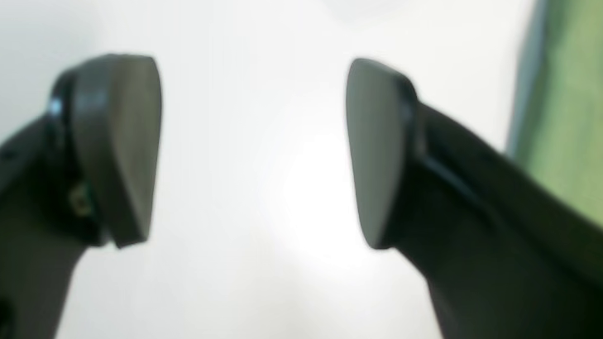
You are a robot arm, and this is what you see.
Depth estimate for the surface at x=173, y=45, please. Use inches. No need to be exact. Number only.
8

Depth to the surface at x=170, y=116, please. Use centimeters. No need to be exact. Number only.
20

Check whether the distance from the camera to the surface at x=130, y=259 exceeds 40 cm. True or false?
False

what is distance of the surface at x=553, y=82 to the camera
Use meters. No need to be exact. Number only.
0.27

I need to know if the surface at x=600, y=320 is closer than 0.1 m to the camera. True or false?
True

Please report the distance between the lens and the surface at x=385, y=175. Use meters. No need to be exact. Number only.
0.09

